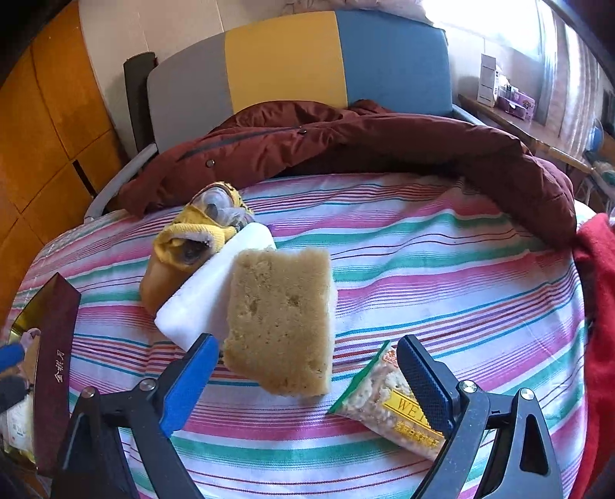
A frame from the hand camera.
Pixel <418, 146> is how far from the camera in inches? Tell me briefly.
By my estimate, pixel <418, 146> is 8.9 inches from the camera.
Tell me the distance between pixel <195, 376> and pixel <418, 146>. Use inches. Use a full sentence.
The real-world distance between pixel <195, 376> and pixel <418, 146> is approximately 11.6 inches.
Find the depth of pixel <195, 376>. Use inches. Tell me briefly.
Pixel <195, 376> is at a depth of 3.3 inches.
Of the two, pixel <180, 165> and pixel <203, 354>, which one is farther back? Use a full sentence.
From the camera's viewpoint, the farther of pixel <180, 165> and pixel <203, 354> is pixel <180, 165>.
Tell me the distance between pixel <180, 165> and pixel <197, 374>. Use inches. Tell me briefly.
The estimated distance from pixel <197, 374> to pixel <180, 165> is 10.1 inches.
